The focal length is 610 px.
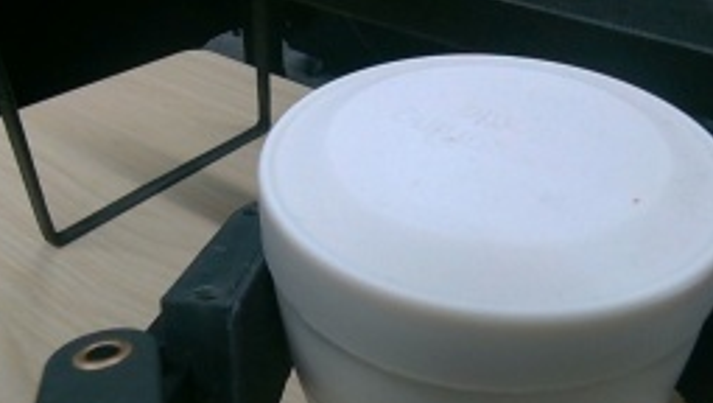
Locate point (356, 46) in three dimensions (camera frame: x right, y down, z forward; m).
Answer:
(0.005, -0.474, 1.864)

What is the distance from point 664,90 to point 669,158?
0.076m

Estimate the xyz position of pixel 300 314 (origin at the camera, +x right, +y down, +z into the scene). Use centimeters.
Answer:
(-0.6, 1.3, 7.0)

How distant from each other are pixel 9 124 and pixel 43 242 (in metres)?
0.080

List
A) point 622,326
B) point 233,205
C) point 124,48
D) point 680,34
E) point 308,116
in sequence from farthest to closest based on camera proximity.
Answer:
point 124,48, point 233,205, point 680,34, point 308,116, point 622,326

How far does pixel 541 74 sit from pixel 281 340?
0.053m

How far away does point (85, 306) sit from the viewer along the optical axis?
0.344 metres

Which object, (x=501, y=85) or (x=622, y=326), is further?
(x=501, y=85)

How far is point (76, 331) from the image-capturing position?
32.8 centimetres

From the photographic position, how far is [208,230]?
404mm

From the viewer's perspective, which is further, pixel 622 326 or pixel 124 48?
pixel 124 48

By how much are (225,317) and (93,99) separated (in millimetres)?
545

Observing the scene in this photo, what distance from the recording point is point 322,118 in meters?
0.079

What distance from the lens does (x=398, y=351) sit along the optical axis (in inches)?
2.36

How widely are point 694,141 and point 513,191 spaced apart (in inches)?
1.07

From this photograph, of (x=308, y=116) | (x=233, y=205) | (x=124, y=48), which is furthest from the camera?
(x=124, y=48)

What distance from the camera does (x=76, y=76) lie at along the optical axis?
151.5cm

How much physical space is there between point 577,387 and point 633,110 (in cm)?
4.0

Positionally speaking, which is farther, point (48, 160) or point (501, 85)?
point (48, 160)

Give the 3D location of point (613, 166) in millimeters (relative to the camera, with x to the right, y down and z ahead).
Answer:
(31, -4, 70)

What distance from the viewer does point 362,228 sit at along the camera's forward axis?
6.4cm

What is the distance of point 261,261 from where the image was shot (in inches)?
3.16

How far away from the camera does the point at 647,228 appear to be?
0.204 feet
